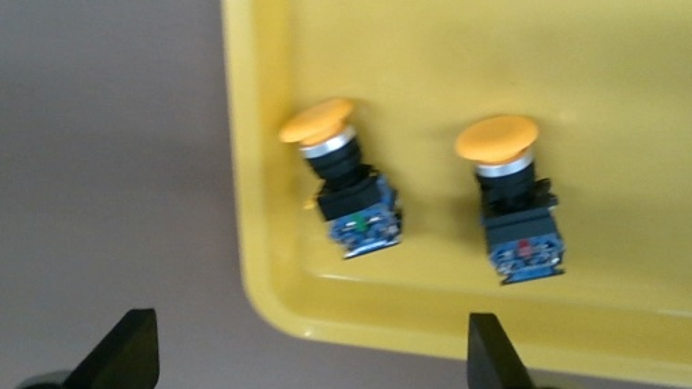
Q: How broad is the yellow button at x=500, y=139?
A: about 37 millimetres
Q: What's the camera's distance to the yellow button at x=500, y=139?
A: about 246 millimetres
